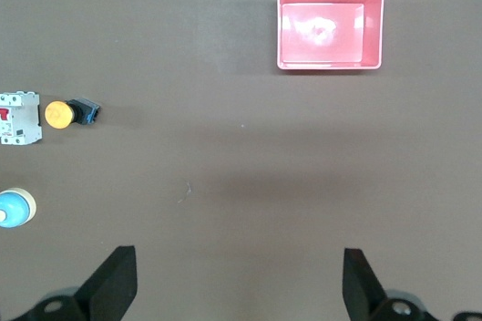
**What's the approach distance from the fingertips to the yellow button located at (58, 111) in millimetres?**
338 millimetres.

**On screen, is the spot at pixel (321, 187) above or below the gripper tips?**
Above.

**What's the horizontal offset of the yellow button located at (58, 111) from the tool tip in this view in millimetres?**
Left 278 millimetres.

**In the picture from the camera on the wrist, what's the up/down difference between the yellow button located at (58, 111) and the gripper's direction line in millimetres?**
Up 46 millimetres.

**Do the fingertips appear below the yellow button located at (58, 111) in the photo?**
Yes.

